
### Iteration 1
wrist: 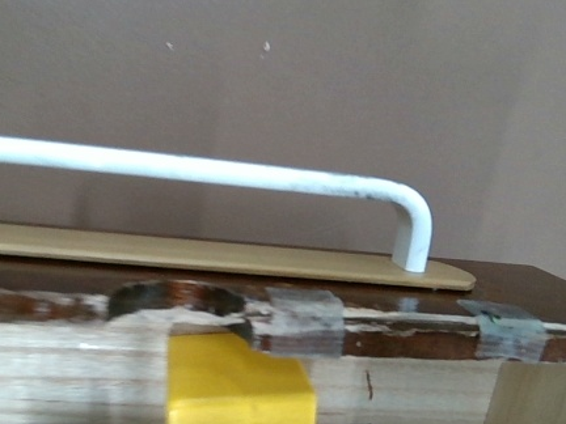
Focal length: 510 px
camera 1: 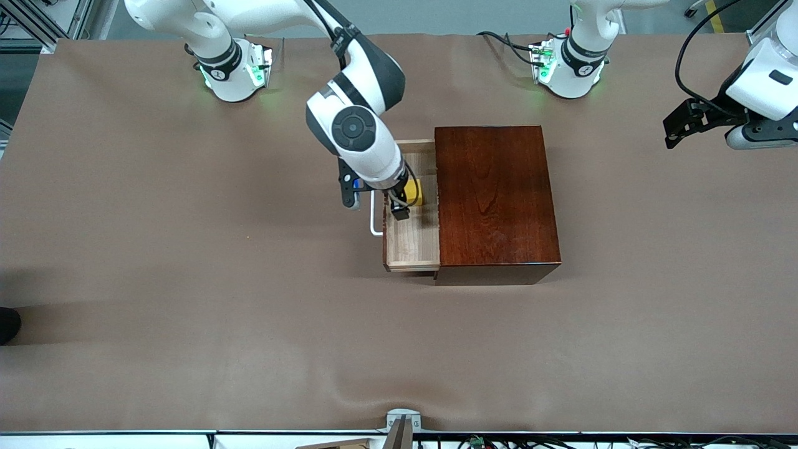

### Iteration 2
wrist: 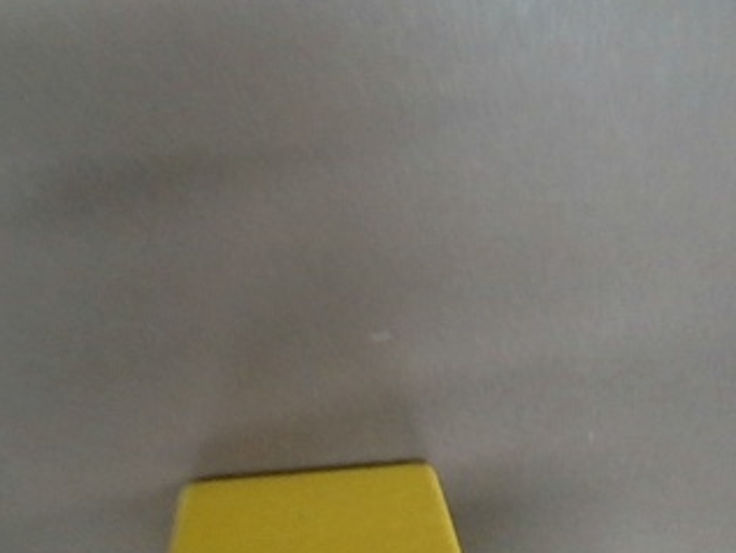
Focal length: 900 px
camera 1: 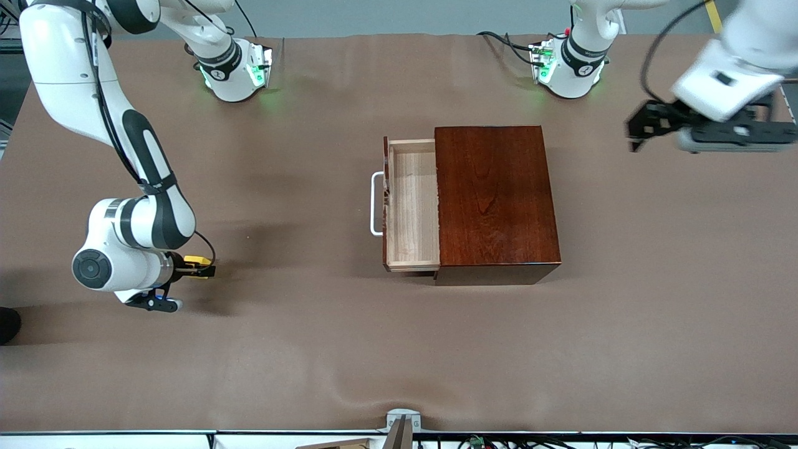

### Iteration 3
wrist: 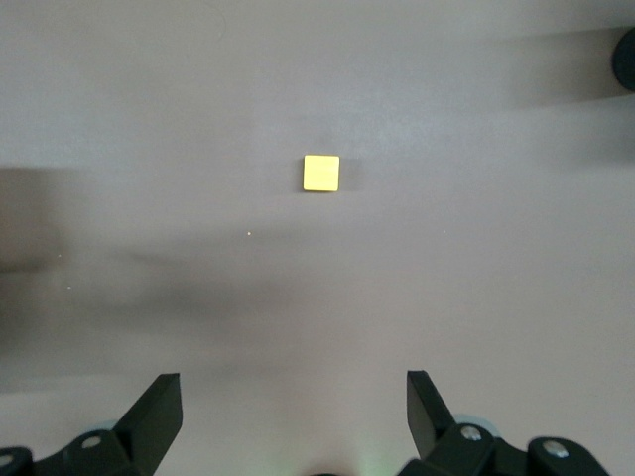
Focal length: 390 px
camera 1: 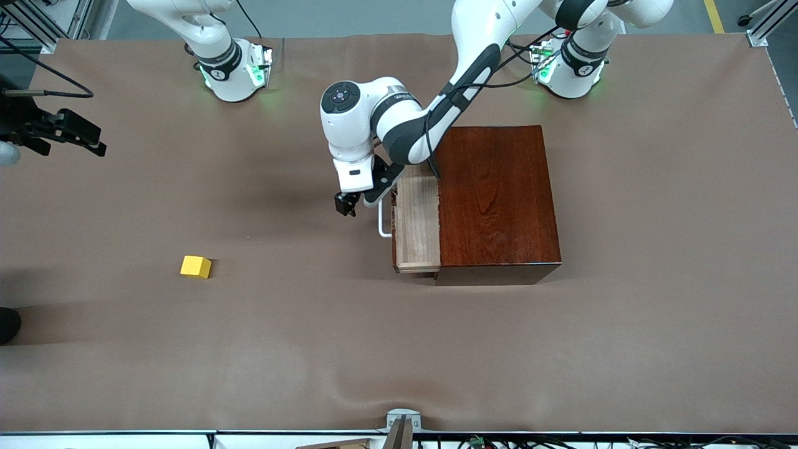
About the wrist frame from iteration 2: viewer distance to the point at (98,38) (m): 0.15
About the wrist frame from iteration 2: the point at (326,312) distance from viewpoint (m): 0.16
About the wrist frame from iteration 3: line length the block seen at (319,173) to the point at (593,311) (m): 0.51
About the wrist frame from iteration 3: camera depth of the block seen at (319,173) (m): 0.55
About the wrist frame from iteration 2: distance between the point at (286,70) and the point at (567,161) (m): 0.05
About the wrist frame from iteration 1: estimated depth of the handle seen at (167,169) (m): 0.16
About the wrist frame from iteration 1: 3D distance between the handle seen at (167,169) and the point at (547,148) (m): 0.28
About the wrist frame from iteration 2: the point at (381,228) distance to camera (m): 0.16
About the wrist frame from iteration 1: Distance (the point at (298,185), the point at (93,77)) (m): 0.17
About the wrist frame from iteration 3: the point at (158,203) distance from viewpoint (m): 0.61
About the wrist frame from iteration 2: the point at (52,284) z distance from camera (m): 0.16
